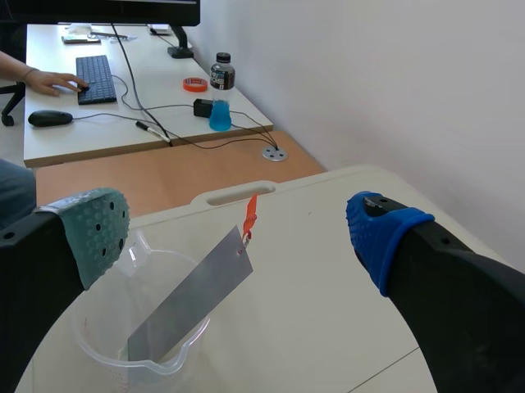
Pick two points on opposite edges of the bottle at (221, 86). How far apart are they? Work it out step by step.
Physical size ≈ 22.3 cm
Opposite edges: (219, 130), (224, 53)
Apparent size = √((224 - 219)² + (130 - 53)²) = 77 px
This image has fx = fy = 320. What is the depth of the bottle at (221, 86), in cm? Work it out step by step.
Depth = focal length · physical size / apparent size = 320 · 22.3 / 77 = 92.7 cm
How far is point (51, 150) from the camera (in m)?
0.809
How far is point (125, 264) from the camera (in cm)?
25.0
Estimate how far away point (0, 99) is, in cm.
201.8
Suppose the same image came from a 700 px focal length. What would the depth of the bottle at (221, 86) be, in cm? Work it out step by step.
Depth = focal length · physical size / apparent size = 700 · 22.3 / 77 = 202.7 cm
